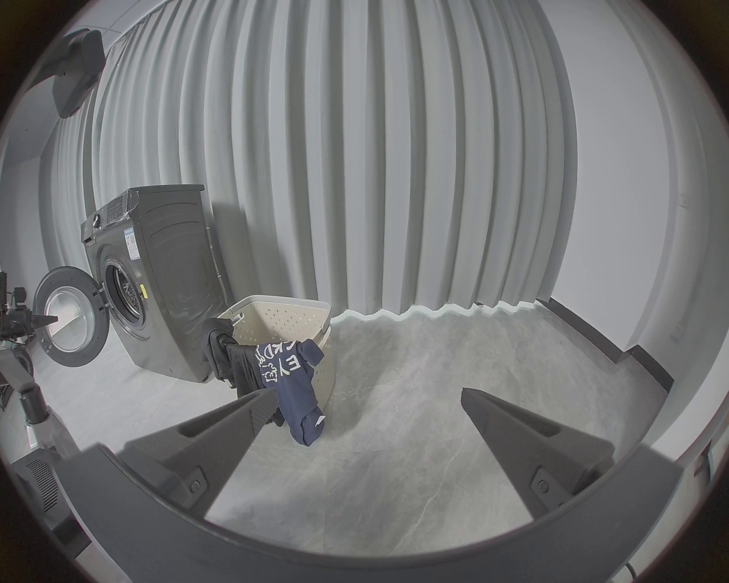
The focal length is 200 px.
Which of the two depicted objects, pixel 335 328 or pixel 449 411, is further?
pixel 335 328

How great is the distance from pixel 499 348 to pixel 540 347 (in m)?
0.281

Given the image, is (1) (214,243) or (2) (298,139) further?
(1) (214,243)

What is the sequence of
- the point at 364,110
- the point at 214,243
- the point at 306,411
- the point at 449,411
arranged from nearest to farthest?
the point at 306,411 < the point at 449,411 < the point at 364,110 < the point at 214,243

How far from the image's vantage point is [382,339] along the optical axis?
41.37 inches

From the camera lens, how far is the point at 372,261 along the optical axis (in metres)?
1.085

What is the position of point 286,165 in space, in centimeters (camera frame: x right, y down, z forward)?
(-38.1, -60.4, 81.6)

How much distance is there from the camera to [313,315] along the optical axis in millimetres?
700

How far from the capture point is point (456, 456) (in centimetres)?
47.4

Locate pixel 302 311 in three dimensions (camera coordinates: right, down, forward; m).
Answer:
(-0.231, 0.076, 0.708)

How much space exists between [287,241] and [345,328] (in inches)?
23.38

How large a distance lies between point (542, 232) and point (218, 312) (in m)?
1.933

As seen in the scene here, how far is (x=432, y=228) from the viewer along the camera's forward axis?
1.026m

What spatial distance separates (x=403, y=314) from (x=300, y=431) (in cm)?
94.3

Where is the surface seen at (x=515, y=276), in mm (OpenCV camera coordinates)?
(1007, -97, 1134)

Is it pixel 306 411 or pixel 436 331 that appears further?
pixel 436 331

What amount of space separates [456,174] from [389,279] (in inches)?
26.93

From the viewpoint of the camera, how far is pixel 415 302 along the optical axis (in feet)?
4.153

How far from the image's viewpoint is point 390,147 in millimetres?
849

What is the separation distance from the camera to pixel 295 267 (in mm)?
1064

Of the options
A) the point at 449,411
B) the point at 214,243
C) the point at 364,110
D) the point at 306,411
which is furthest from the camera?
the point at 214,243

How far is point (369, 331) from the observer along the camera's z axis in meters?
1.120

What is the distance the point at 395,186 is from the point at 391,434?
1073 millimetres
